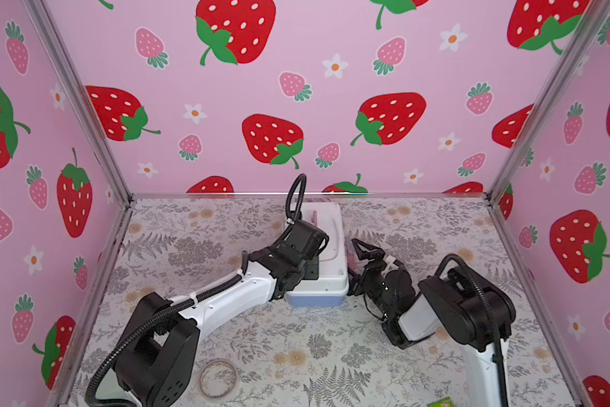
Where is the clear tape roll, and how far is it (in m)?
(217, 378), 0.882 m
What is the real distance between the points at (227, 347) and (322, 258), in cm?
30.9
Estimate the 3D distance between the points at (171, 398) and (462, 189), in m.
1.113
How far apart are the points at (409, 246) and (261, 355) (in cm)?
52.4
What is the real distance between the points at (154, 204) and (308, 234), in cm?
71.2
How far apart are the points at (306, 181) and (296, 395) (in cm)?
47.4
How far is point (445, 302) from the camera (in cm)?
61.2
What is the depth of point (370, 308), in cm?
98.9
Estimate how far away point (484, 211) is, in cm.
121.0
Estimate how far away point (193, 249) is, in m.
1.114
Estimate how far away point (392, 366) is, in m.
0.895
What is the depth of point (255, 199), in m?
1.231
